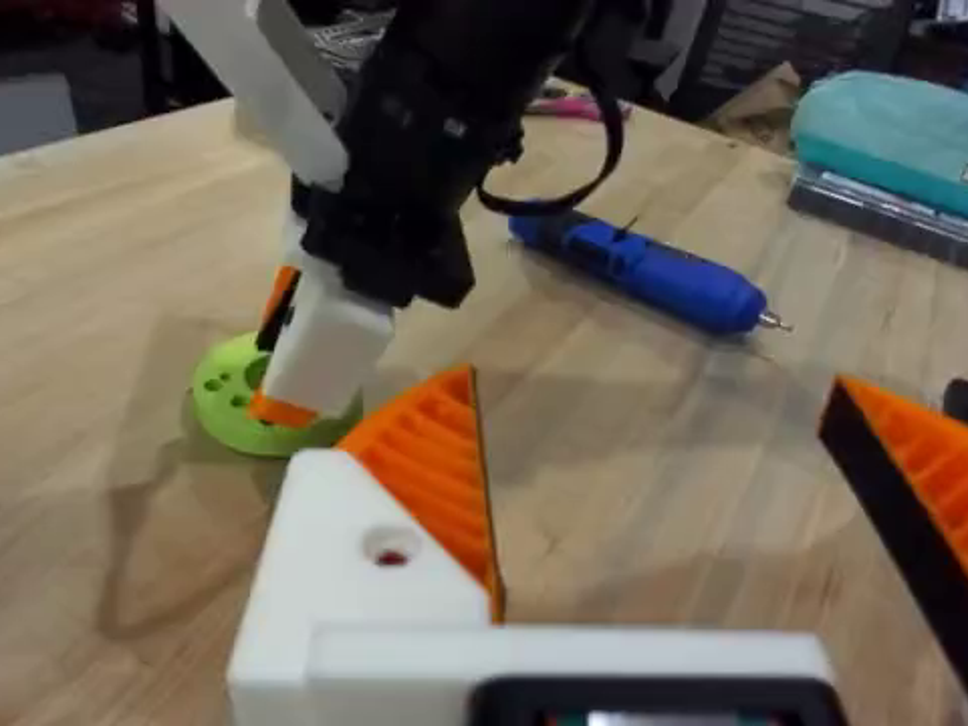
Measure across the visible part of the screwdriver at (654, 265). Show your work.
True span ≈ 4.3 cm
Endpoints: (640, 298), (664, 245)
Span in the image = sqrt((664 - 640)^2 + (298 - 245)^2) = 58 px
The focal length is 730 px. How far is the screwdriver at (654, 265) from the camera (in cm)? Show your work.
Distance = focal length * true span / span in the image = 730 * 4.3 / 58 = 54.1 cm
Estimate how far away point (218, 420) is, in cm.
36.4
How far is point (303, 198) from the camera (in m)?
0.28
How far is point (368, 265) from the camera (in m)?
0.26
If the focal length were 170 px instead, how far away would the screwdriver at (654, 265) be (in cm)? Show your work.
Distance = focal length * true span / span in the image = 170 * 4.3 / 58 = 12.6 cm
